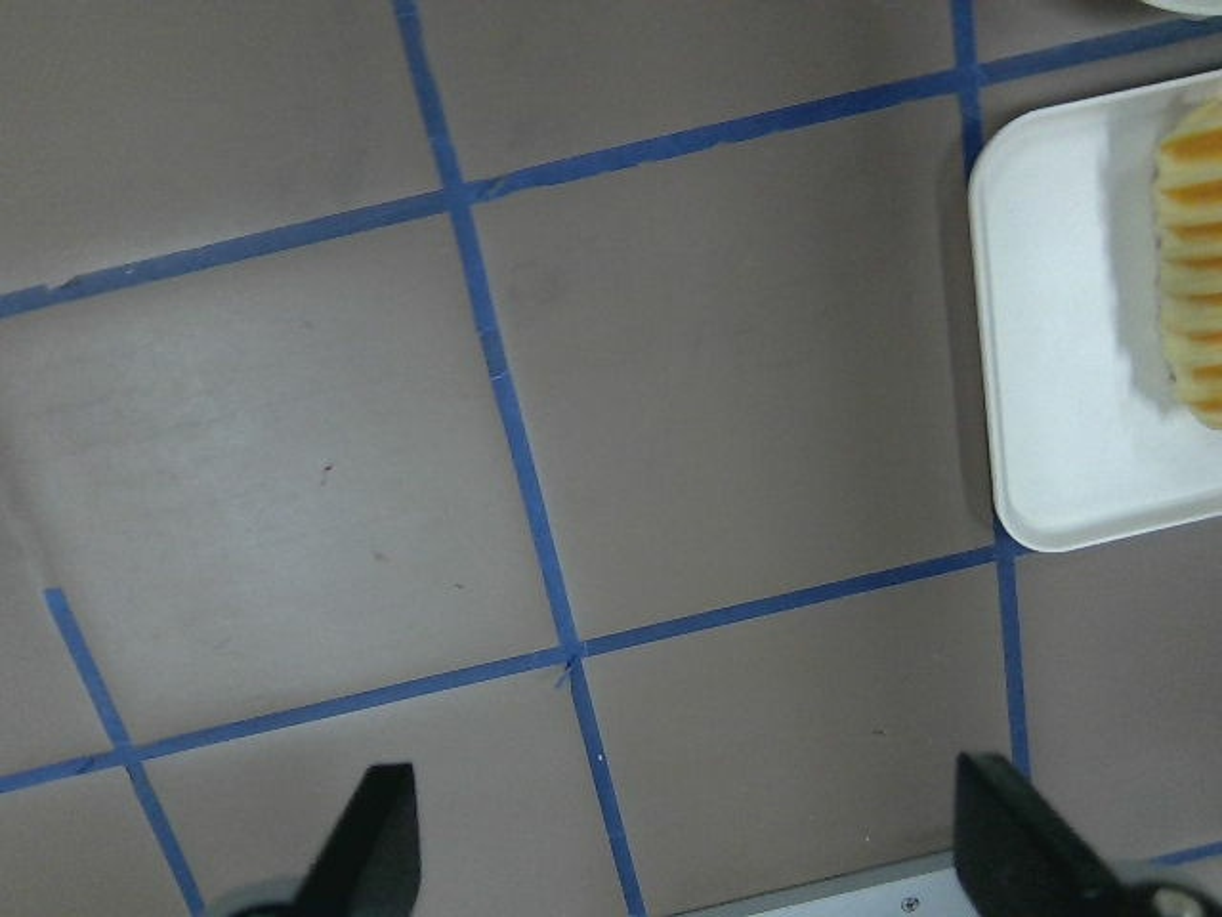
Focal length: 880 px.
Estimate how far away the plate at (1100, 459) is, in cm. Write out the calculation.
Real span ≈ 22.7 cm
Edge pixels: (1095, 98), (1095, 543)
Span in pixels = 543 - 98 = 445 px
Distance = focal length * real span / span in pixels = 880 * 22.7 / 445 = 44.9 cm
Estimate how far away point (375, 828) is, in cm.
12.3
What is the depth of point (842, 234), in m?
0.420
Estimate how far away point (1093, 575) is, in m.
0.487
